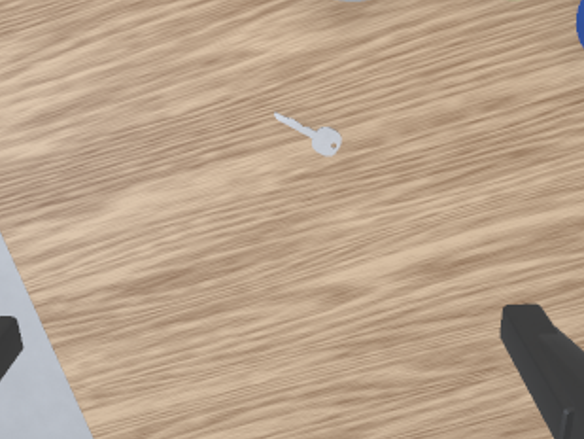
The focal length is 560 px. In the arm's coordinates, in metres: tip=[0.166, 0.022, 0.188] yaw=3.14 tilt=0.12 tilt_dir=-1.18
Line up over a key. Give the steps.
Key: at (318, 137)
Going straight down, the gripper lands at: (308, 123)
Offset right in the image ≈ 0.008 m
Offset up in the image ≈ -0.009 m
Image right, in the arm's axes = (cos(yaw), sin(yaw)) = (cos(3.14), sin(3.14)) = (-1.000, 0.002)
Image up, in the arm's axes = (-sin(yaw), cos(yaw)) = (-0.002, -1.000)
Move = offset right · image right + offset up · image up = 0.008 · (-1.000, 0.002) + (-0.009) · (-0.002, -1.000) = (-0.008, 0.009) m
New position = tip + move = (0.166, 0.022) + (-0.008, 0.009) = (0.158, 0.031) m
Distance to move = √((-0.008)² + 0.009²) = 0.012 m
Already lined up (within 0.02 m)? 0.012 < 0.02, so yes
